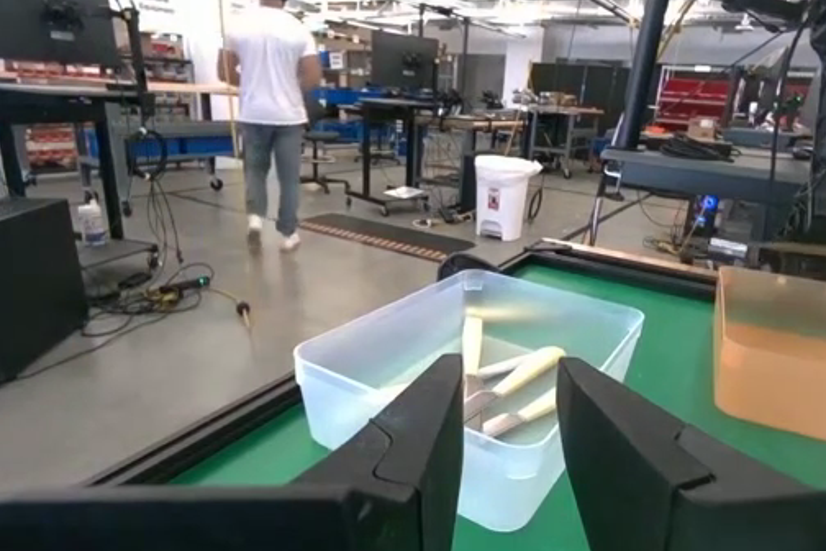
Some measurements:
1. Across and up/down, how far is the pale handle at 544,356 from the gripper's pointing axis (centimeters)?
right: 6.5; down: 17.8
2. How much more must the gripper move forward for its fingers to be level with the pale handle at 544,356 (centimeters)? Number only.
35.1
